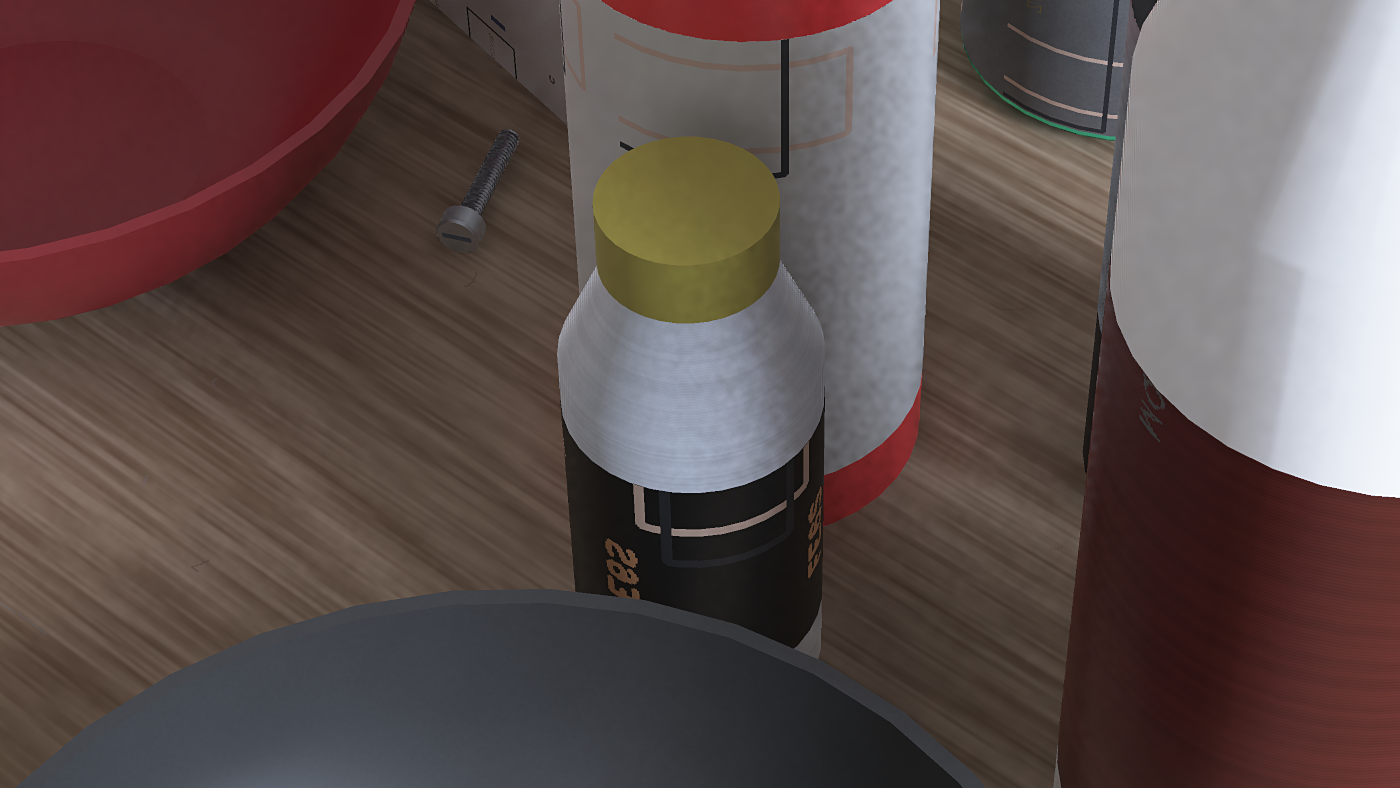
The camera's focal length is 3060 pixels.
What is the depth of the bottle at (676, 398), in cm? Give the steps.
Physical size ≈ 4.4 cm
Endpoints: (560, 398), (824, 398)
Size in pixels = 824 − 560 = 264 px
Distance = focal length × physical size / size in pixels = 3060 × 4.4 / 264 = 51.0 cm
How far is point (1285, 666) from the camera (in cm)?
42.2
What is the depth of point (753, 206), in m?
0.487
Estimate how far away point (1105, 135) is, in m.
0.655
